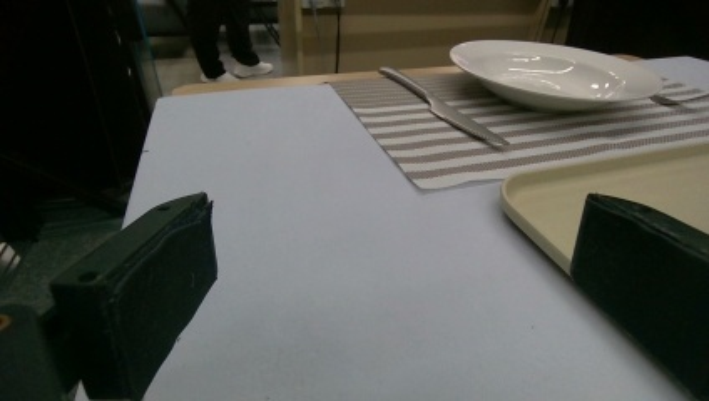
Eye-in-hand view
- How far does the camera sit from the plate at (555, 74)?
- About 17.7 inches
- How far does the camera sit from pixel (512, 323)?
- About 6.5 inches
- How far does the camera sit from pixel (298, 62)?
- About 61.4 inches
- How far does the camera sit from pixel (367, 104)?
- About 14.8 inches
